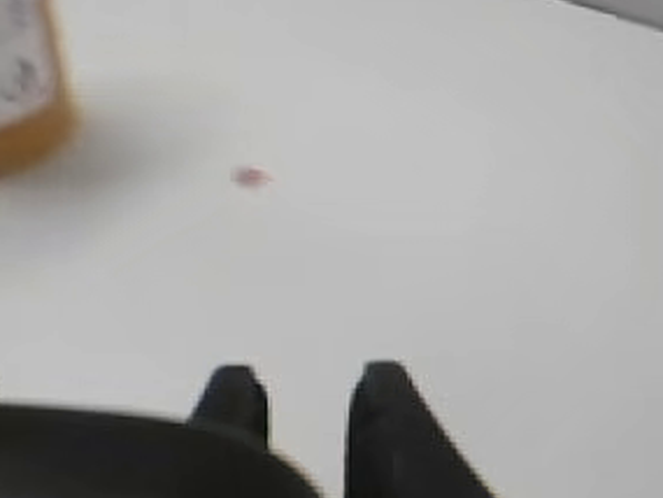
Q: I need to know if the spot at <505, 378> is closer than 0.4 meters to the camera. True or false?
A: true
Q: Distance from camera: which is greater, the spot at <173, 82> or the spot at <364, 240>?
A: spot at <173, 82>
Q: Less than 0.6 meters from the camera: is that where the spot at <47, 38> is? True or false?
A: true
